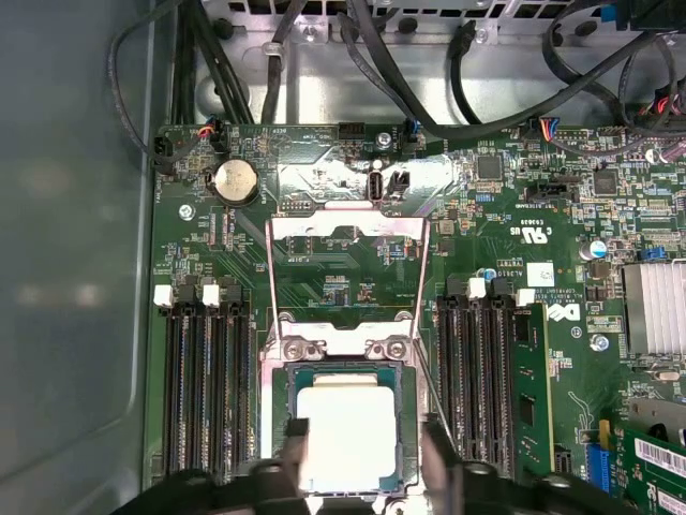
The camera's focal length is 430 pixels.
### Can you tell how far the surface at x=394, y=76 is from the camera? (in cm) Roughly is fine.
16 centimeters

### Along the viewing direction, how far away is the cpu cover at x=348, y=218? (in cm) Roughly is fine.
16 centimeters

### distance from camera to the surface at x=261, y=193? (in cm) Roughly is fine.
20 centimeters

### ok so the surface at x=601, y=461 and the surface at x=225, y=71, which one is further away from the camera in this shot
the surface at x=225, y=71

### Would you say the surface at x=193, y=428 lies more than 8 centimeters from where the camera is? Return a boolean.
true

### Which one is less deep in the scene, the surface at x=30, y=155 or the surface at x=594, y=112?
the surface at x=30, y=155

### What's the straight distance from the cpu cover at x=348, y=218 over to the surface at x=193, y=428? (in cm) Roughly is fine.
12 centimeters

